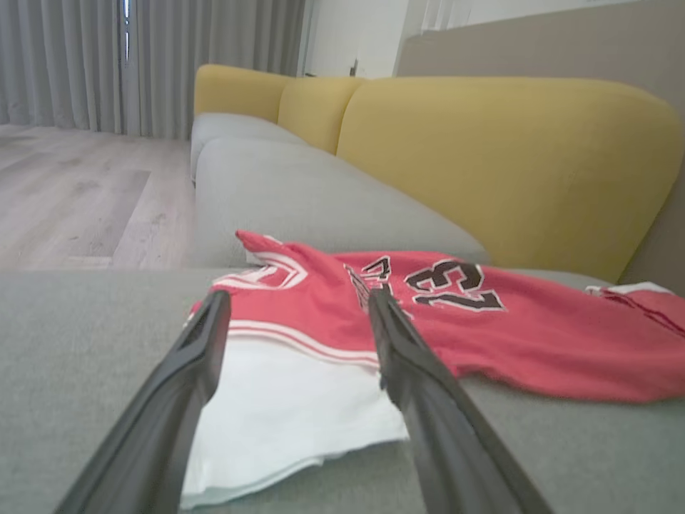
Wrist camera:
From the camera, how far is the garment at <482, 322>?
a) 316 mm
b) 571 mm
a
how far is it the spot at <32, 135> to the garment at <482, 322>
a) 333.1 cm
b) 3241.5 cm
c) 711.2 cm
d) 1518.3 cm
a
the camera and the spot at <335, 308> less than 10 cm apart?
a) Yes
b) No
b
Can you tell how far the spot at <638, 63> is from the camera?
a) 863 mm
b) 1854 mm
a
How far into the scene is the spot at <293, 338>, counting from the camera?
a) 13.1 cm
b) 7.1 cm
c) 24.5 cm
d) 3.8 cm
c
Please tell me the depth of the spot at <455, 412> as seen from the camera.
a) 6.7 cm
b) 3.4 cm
a
